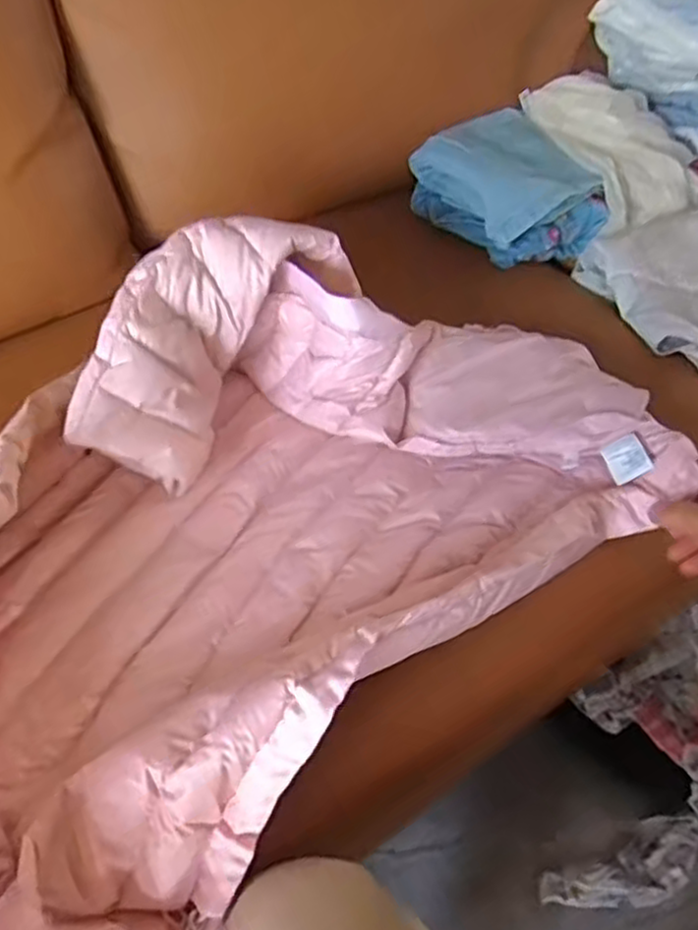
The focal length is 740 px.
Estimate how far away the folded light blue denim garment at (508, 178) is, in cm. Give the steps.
Opposite edges: (430, 138), (575, 261)
Actual size: about 21.4 cm
Apparent size = sqrt((575 - 430)^2 + (261 - 138)^2) = 190 px
Distance from the camera = focal length * actual size / apparent size = 740 * 21.4 / 190 = 83.3 cm
